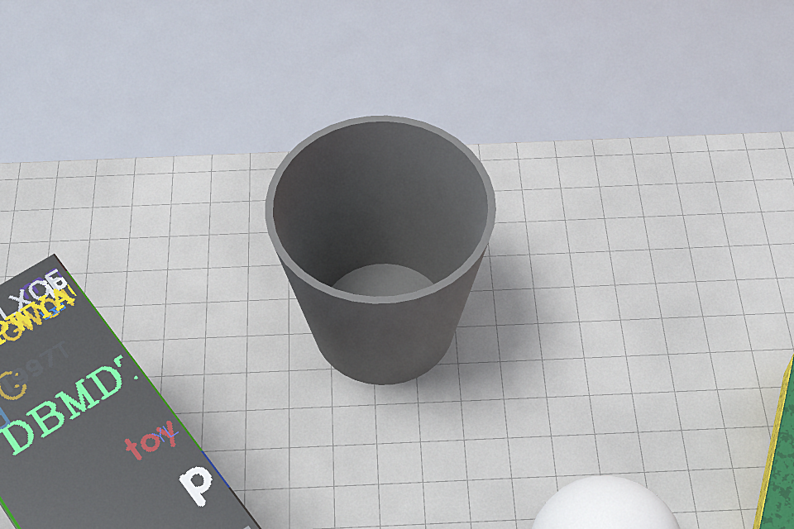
Seen from the camera, the cup at <381, 240> lies at a depth of 585 millimetres.
Of the two, the surface at <105, 522> and the surface at <687, 150>, the farther is the surface at <687, 150>.
Between the surface at <773, 525> and the surface at <694, 49>, the one lying at greater depth is the surface at <694, 49>.
Of the surface at <10, 295> and the surface at <349, 275>, the more distant from the viewpoint is the surface at <349, 275>.
From the cup at <381, 240> to the surface at <773, 525> it is 197 millimetres.
The surface at <507, 440> sits 554 millimetres from the camera.
